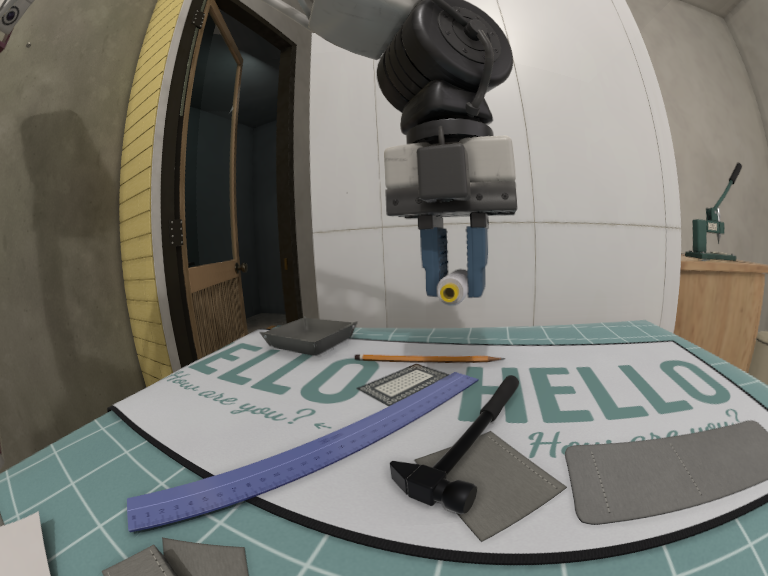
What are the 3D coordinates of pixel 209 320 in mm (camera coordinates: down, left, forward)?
(135, 726, 1114)

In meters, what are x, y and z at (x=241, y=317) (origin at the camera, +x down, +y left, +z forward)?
(0.163, 0.787, 1.544)

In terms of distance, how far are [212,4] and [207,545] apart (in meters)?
1.71

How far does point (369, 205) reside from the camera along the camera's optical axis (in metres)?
0.60

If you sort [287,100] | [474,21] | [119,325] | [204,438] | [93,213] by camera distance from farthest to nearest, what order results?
[287,100] > [119,325] > [93,213] > [204,438] > [474,21]

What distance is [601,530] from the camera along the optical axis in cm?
8.9

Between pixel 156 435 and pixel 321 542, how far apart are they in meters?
0.17

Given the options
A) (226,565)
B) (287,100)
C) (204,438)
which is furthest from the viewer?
(287,100)

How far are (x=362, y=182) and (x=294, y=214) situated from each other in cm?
104.5

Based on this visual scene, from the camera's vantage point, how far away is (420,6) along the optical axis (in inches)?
5.85

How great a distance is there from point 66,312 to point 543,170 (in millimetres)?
1415

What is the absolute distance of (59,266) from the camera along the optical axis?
1.944 ft

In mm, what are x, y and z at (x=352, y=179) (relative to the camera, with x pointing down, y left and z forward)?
(-228, 66, 606)

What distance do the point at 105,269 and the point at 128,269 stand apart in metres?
0.10

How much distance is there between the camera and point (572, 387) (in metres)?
0.24

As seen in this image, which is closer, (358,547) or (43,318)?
(358,547)

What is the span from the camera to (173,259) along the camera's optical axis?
2.783ft

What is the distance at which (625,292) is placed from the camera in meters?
0.47

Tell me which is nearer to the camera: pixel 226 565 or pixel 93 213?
pixel 226 565

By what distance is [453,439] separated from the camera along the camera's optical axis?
0.639 ft

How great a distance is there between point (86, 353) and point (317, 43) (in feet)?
4.04

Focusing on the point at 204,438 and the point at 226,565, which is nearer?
the point at 226,565

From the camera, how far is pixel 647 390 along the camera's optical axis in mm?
199
